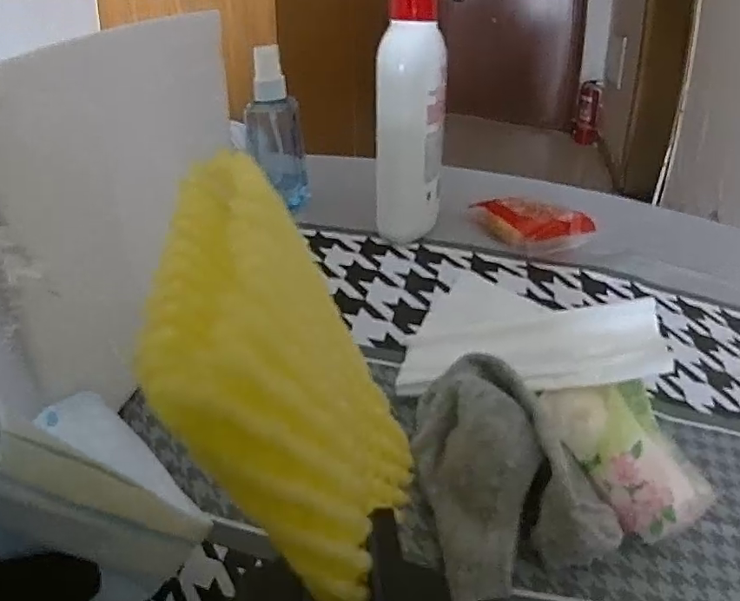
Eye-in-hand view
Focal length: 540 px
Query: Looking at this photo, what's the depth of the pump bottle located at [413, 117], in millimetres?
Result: Relative to the camera, the pump bottle located at [413, 117] sits at a depth of 312 millimetres.
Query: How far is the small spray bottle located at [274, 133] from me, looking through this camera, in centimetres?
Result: In camera coordinates, the small spray bottle located at [274, 133] has a depth of 37.2 centimetres.
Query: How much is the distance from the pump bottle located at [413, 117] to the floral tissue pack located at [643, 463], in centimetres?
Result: Between the pump bottle located at [413, 117] and the floral tissue pack located at [643, 463], the distance is 23.3 centimetres.
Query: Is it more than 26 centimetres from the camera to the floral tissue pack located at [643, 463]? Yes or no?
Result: No
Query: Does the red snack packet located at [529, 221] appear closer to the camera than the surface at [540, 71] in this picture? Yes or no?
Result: Yes
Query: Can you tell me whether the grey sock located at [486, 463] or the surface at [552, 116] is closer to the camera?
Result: Of the grey sock located at [486, 463] and the surface at [552, 116], the lower depth value goes to the grey sock located at [486, 463].
